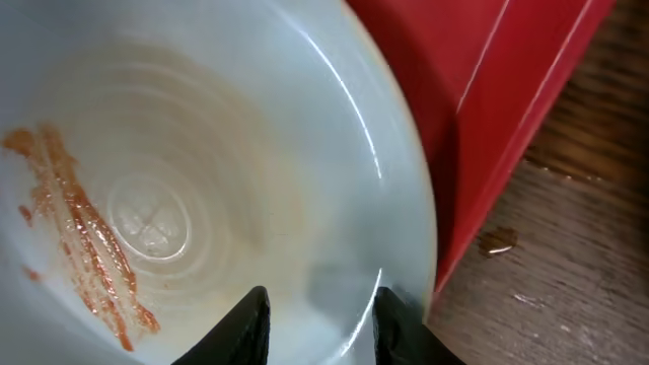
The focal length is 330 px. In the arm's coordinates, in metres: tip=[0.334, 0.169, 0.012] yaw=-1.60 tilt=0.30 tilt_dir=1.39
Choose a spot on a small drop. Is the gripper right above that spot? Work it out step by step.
Small drop: pixel (497, 241)
Where the gripper would land: (329, 283)
Error right in the picture: about 0.047 m
Error up in the picture: about 0.017 m
Picture right, in the arm's axes = (cos(yaw), sin(yaw)) = (cos(-1.60), sin(-1.60)) = (-0.029, -1.000)
Picture up, in the arm's axes = (-sin(yaw), cos(yaw)) = (1.000, -0.029)
Move = error right * picture right + error up * picture up = 0.047 * (-0.029, -1.000) + 0.017 * (1.000, -0.029) = (0.016, -0.047) m
Goal = tip + move = (0.334, 0.169) + (0.016, -0.047) = (0.350, 0.122) m
Distance to move = sqrt(0.016^2 + (-0.047)^2) = 0.050 m
Lined up (within 0.02 m)? 0.050 >= 0.02, so no
